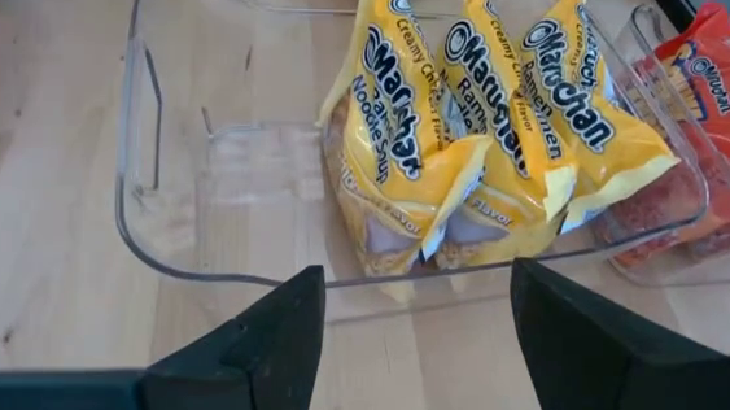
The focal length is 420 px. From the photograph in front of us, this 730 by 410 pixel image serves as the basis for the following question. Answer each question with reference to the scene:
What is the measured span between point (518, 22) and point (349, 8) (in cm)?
17.6

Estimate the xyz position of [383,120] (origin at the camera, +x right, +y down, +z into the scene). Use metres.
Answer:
(0.009, -0.043, 0.214)

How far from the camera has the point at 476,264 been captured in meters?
0.252

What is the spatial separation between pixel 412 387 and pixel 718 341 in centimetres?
22.0

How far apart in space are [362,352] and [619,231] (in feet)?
0.641

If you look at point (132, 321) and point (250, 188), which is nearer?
point (132, 321)

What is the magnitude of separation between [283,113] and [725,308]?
348 mm

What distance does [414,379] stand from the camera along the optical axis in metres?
0.228

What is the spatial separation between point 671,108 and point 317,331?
0.261m

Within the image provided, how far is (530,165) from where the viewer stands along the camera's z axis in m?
0.196

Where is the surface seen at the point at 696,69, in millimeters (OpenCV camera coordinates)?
(214, -87, 265)

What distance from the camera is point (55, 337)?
0.207m

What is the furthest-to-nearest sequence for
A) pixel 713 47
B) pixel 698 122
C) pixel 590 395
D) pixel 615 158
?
pixel 713 47, pixel 698 122, pixel 615 158, pixel 590 395

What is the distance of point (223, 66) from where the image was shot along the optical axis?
0.323 m

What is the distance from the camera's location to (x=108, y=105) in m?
0.285

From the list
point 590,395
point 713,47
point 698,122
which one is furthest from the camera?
point 713,47

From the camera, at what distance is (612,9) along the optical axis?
0.477m

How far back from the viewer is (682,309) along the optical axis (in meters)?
0.284

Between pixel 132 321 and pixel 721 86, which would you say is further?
pixel 721 86

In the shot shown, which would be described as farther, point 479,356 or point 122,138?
point 122,138

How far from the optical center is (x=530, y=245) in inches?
9.25

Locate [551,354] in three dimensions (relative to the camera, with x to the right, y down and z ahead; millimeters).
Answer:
(38, 30, 83)

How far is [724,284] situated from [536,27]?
0.239 meters
